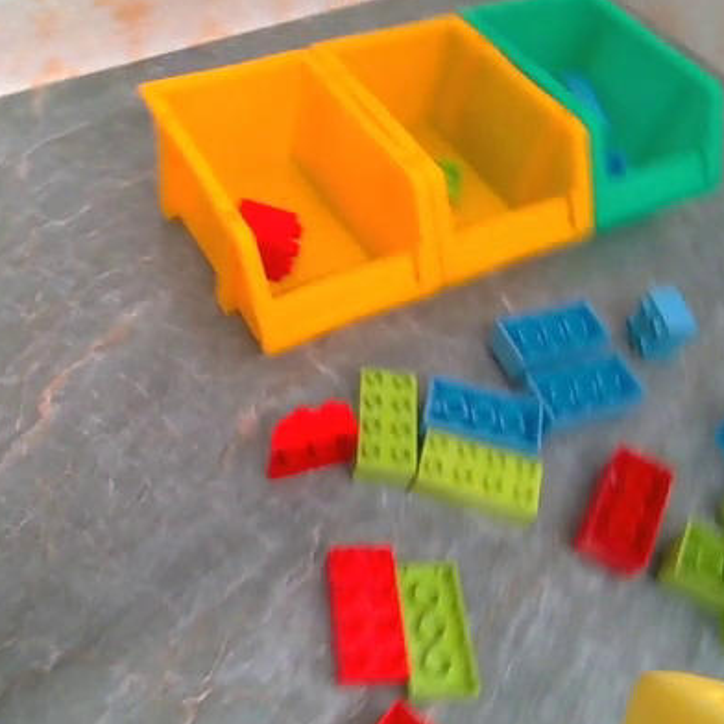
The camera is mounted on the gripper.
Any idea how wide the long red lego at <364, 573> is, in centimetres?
3 cm

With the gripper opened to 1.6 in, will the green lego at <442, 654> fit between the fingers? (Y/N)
Y

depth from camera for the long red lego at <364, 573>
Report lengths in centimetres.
35 cm

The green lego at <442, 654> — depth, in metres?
0.34 m

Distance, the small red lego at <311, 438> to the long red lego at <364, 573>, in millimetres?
72 mm

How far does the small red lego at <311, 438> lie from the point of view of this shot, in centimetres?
37 cm

